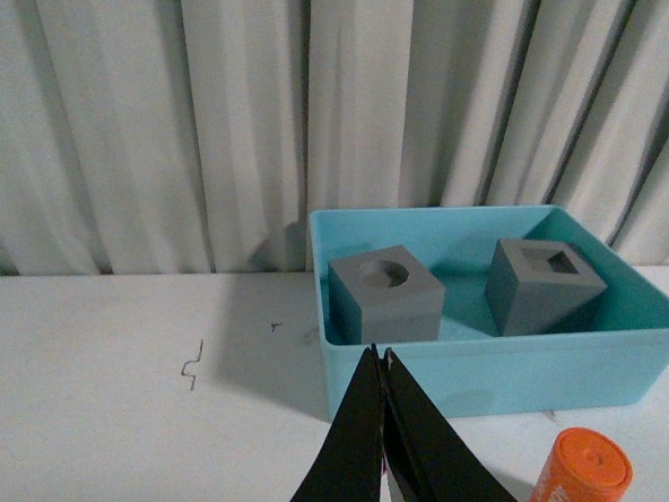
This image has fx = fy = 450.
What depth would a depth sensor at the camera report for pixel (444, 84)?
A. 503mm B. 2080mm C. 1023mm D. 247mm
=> A. 503mm
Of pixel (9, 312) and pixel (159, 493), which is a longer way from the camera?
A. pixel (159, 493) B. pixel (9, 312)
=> B. pixel (9, 312)
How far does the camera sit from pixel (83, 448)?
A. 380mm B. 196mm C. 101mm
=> A. 380mm
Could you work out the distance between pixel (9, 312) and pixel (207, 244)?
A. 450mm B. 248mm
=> B. 248mm
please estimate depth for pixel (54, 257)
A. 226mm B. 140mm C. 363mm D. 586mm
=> D. 586mm
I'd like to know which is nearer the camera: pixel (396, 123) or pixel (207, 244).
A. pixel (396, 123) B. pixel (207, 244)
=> A. pixel (396, 123)
